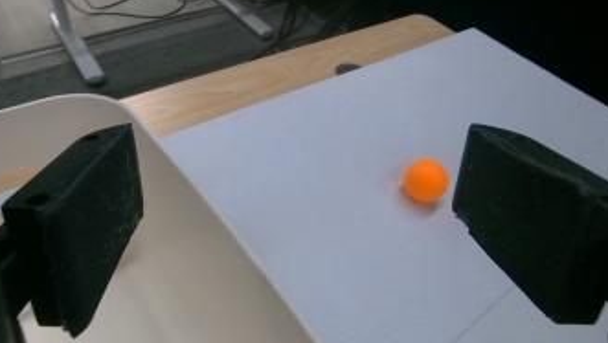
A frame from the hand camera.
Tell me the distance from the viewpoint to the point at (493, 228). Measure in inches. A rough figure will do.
4 inches.

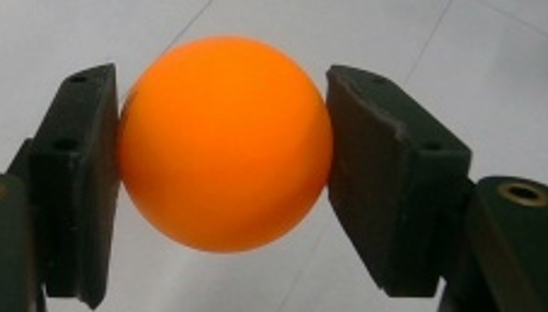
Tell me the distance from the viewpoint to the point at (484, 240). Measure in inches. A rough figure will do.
3 inches.

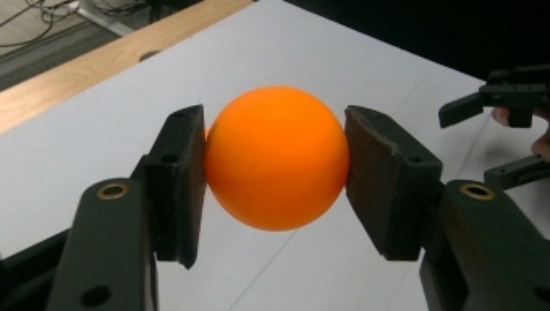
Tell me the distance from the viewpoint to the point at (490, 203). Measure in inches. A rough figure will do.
3 inches.

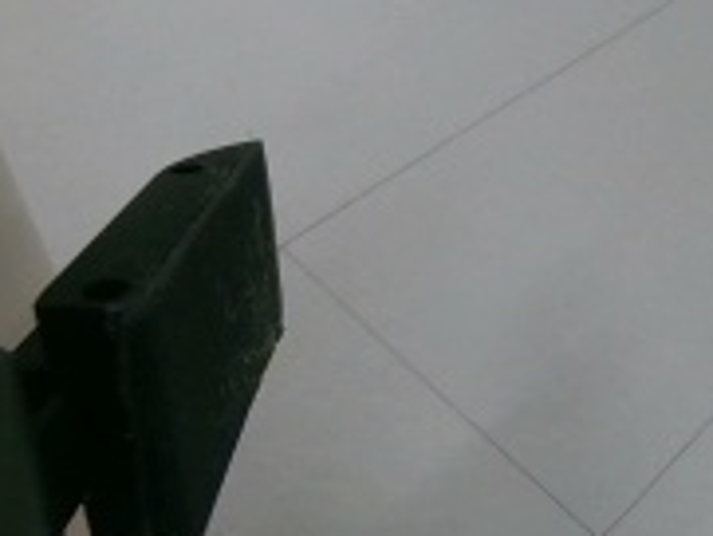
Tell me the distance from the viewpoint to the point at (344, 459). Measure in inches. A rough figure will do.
6 inches.

